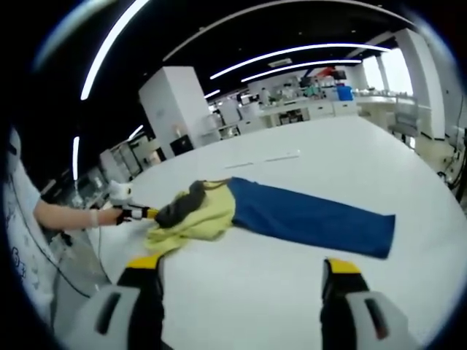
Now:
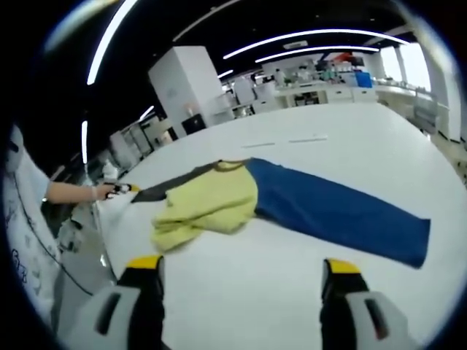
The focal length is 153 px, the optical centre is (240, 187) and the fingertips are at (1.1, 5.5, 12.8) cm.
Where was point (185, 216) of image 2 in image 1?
[174, 228]
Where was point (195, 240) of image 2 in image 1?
[184, 247]
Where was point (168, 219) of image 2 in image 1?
[159, 231]
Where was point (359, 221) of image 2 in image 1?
[326, 223]
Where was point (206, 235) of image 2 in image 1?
[192, 243]
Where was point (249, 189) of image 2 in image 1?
[228, 204]
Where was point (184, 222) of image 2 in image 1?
[173, 232]
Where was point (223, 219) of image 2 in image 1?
[206, 229]
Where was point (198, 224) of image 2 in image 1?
[184, 234]
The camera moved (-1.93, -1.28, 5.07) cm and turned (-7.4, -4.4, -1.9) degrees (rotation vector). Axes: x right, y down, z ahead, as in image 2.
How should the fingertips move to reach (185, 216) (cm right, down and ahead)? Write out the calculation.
Same point in image 1: (174, 228)
Lens distortion: too large to triangulate
Depth ~ 29.8 cm
Right of the camera ~ -11.4 cm
Down from the camera ~ 6.1 cm
From the fingertips = (right, down, depth) - fingertips = (-11.4, 6.1, 29.8) - (1.1, 5.5, 12.8) = (-12.5, 0.6, 17.0) cm
Between the fingers? no
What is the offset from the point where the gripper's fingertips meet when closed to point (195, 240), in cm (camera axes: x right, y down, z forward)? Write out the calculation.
Same point in image 1: (184, 247)
Lens distortion: too large to triangulate
Depth ~ 26.8 cm
Right of the camera ~ -8.5 cm
Down from the camera ~ 10.0 cm
From the fingertips = (right, down, depth) - fingertips = (-8.5, 10.0, 26.8) - (1.1, 5.5, 12.8) = (-9.6, 4.5, 14.0) cm
Between the fingers? no
